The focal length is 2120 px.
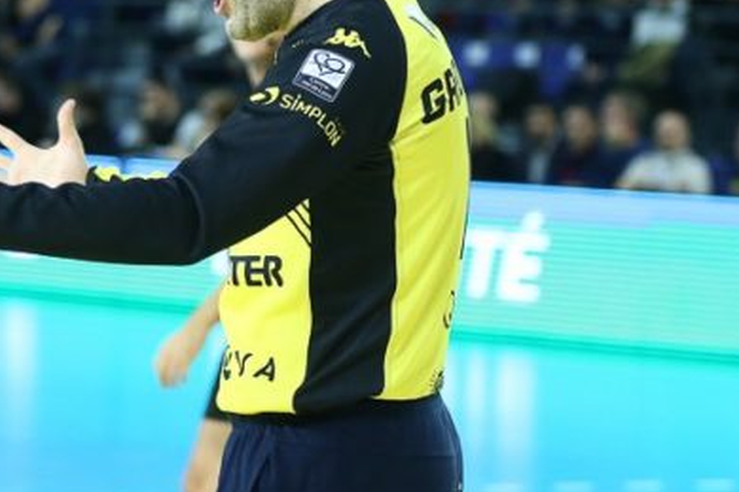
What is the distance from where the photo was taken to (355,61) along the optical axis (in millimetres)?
3239

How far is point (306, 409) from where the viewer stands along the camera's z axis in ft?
11.0

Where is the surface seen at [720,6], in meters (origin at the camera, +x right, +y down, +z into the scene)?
(2.51, -1.71, 15.25)

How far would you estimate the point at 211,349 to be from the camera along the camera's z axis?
1295 cm

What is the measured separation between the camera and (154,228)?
3001mm

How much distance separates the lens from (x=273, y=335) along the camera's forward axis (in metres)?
3.38

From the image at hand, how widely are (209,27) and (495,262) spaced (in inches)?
183

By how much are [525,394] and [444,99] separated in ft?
26.5

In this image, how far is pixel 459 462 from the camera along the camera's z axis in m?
3.57

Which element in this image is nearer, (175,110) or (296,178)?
(296,178)

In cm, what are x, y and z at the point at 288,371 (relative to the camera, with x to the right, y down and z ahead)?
(-13, 20, 336)

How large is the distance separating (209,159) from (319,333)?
0.40 m

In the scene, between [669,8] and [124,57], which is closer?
[669,8]

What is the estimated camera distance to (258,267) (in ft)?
11.1

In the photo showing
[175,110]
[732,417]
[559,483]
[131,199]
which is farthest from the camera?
[175,110]

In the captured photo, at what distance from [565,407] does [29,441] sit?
2.91 m

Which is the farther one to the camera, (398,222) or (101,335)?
(101,335)

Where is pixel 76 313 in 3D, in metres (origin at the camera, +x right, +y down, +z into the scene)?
(-2.02, 0.47, 14.60)

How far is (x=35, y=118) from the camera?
652 inches

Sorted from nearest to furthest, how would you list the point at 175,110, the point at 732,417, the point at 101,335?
1. the point at 732,417
2. the point at 101,335
3. the point at 175,110

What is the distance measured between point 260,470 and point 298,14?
74 centimetres

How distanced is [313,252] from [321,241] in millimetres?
22

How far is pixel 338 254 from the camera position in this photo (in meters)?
3.33
